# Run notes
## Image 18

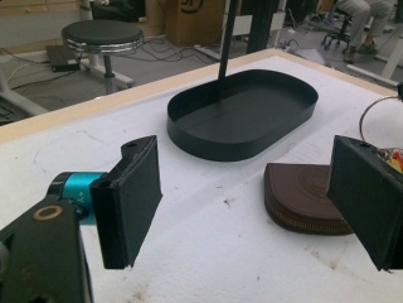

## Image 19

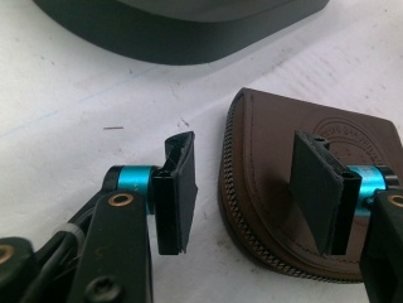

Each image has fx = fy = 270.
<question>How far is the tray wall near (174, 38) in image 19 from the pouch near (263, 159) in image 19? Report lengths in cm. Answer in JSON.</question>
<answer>{"answer_cm": 7.8}</answer>
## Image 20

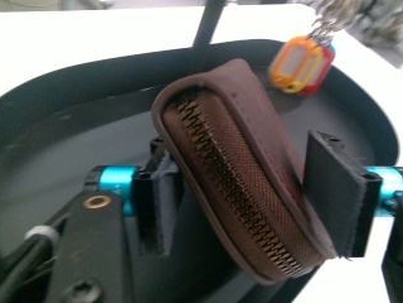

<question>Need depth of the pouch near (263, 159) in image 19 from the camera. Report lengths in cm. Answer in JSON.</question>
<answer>{"answer_cm": 11.1}</answer>
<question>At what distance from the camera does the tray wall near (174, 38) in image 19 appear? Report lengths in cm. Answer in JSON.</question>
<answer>{"answer_cm": 14.0}</answer>
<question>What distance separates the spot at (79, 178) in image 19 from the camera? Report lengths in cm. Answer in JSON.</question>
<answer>{"answer_cm": 11.2}</answer>
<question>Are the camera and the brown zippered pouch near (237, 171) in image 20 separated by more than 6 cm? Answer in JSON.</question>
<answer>{"answer": true}</answer>
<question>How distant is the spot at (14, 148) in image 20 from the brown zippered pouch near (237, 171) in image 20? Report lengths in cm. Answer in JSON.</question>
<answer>{"answer_cm": 11.4}</answer>
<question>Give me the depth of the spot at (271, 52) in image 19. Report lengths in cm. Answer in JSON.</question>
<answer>{"answer_cm": 19.3}</answer>
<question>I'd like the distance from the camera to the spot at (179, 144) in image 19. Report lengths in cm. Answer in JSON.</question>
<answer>{"answer_cm": 9.1}</answer>
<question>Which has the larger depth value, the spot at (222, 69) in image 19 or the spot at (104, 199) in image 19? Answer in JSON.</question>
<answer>{"answer": "spot at (222, 69) in image 19"}</answer>
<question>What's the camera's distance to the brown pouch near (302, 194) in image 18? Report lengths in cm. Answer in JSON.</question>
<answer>{"answer_cm": 27.3}</answer>
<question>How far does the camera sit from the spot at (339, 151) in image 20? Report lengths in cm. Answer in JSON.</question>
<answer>{"answer_cm": 8.7}</answer>
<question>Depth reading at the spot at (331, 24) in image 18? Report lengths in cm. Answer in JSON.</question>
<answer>{"answer_cm": 336.7}</answer>
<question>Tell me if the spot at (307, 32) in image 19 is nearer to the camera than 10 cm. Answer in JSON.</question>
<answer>{"answer": false}</answer>
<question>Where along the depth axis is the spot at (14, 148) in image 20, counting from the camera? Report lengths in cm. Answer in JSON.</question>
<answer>{"answer_cm": 13.7}</answer>
